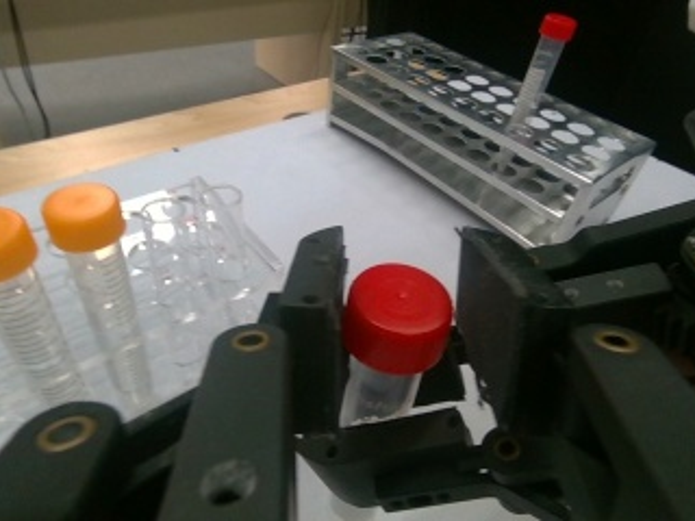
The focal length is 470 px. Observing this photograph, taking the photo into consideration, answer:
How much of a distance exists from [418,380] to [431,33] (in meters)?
1.435

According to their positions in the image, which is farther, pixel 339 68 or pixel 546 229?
pixel 339 68

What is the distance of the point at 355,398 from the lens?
119 millimetres

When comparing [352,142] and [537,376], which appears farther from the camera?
[352,142]

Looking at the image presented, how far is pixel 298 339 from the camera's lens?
3.08 inches

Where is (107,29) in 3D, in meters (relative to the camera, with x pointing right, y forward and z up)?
(-0.670, 1.316, 0.646)

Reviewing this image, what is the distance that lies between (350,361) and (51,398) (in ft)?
0.397

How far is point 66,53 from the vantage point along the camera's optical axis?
1.289 metres

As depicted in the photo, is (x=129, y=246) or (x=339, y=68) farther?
(x=339, y=68)

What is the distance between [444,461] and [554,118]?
0.310 meters

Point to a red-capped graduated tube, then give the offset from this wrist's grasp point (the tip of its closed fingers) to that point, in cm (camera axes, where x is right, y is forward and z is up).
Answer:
(394, 326), offset (-0.3, -2.2, -1.1)

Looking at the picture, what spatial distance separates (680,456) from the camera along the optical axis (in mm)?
48

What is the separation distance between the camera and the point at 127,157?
40.8 cm

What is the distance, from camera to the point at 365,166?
0.403 m

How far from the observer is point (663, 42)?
879mm

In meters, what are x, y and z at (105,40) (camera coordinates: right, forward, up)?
(-0.684, 1.332, 0.623)

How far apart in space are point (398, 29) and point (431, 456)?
1513mm

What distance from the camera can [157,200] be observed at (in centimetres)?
22.2
